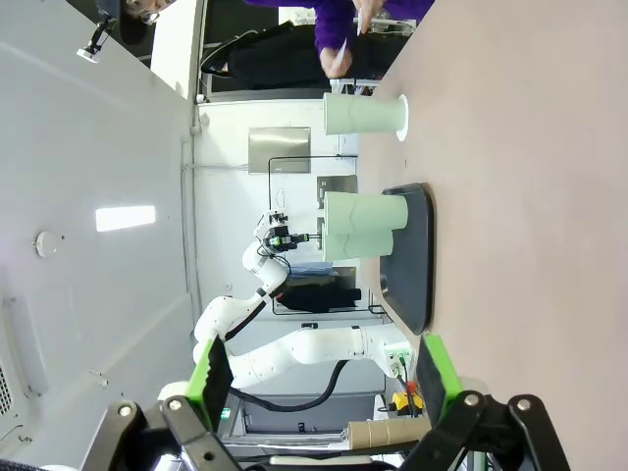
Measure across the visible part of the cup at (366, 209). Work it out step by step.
Real span ≈ 6.9 cm
Opposite edges: (366, 194), (366, 231)
Apparent span = 231 − 194 = 37 px
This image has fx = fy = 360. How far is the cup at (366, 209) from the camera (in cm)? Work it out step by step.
Depth = focal length × real span / apparent span = 360 × 6.9 / 37 = 67.1 cm
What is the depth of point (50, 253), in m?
1.704
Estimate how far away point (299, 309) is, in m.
4.457
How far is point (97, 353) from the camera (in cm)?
219.4
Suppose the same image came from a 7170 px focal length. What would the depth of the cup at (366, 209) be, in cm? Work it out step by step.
Depth = focal length × real span / apparent span = 7170 × 6.9 / 37 = 1337.1 cm
